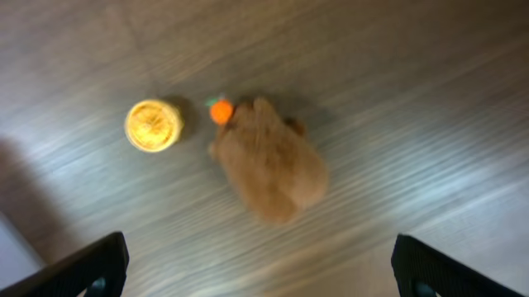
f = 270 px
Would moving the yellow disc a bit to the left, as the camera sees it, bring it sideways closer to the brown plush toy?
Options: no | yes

no

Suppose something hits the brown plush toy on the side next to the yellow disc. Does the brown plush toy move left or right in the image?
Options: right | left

right

